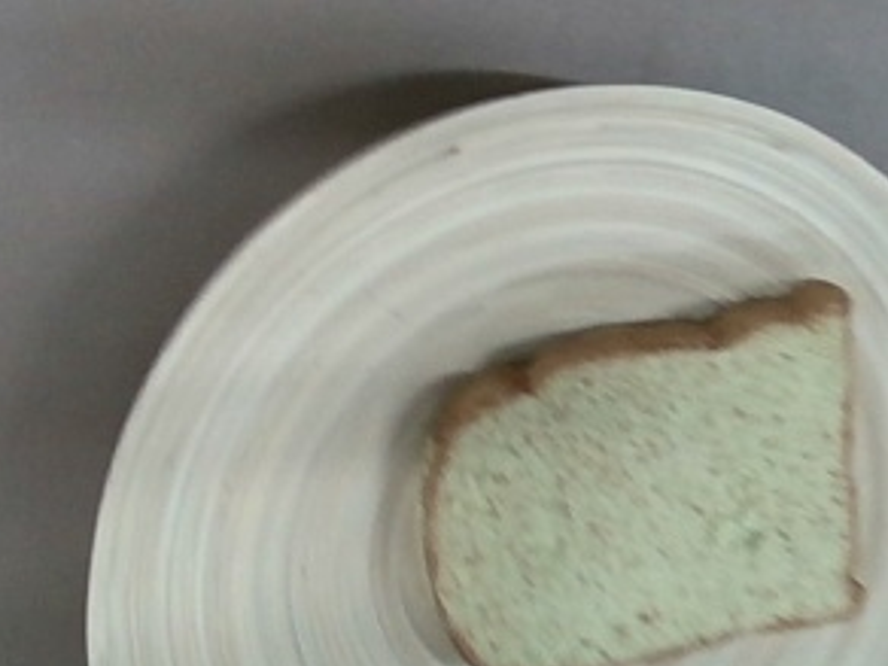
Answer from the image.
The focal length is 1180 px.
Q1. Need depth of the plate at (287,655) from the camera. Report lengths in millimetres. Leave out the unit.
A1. 362

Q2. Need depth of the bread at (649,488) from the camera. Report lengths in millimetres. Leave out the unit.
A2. 369

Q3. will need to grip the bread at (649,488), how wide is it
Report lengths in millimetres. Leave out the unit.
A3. 141

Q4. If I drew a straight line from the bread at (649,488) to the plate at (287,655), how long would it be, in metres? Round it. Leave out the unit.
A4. 0.12

